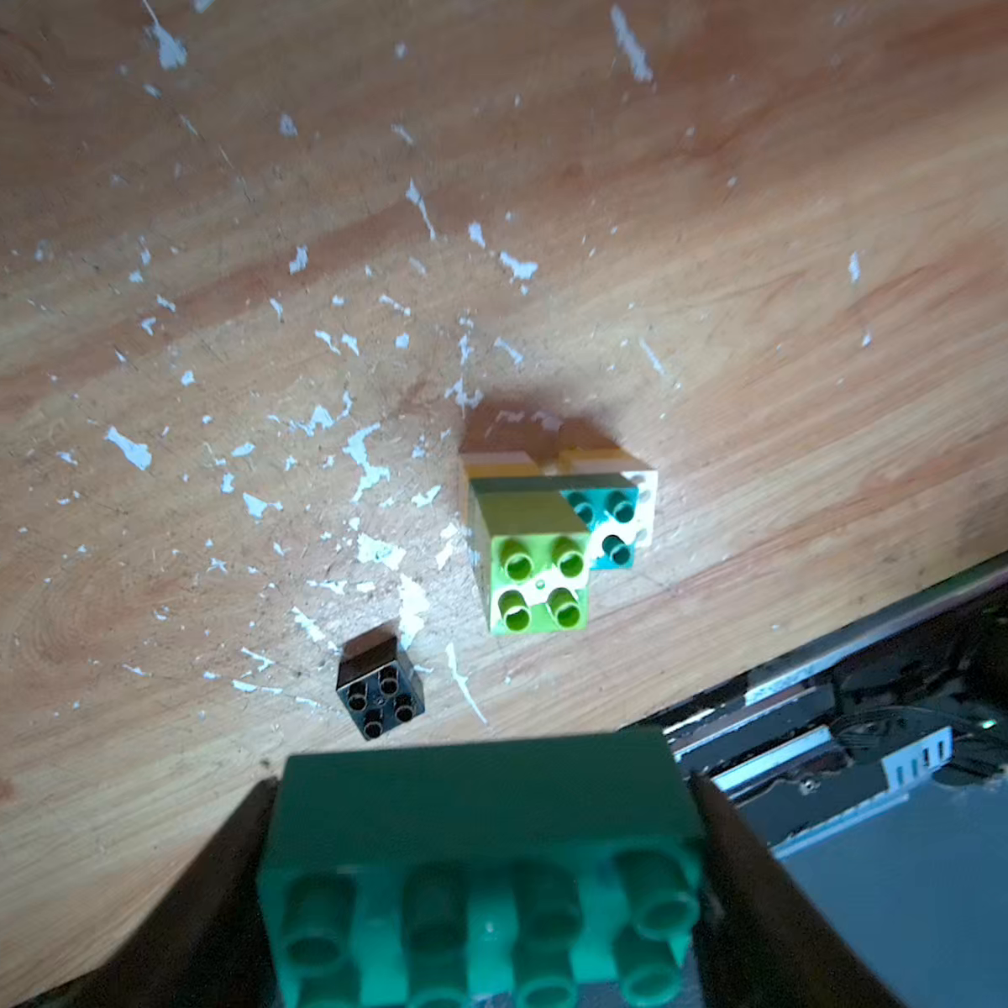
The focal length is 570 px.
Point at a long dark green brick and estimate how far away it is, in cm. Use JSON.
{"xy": [485, 838], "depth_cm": 7.8}
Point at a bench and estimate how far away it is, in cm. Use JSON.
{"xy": [14, 437], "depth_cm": 22.7}
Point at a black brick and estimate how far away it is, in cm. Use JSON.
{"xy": [378, 690], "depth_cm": 26.3}
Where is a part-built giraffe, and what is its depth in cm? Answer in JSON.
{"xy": [538, 558], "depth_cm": 17.4}
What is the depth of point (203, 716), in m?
0.274
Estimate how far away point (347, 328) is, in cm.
23.6
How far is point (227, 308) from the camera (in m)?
0.226
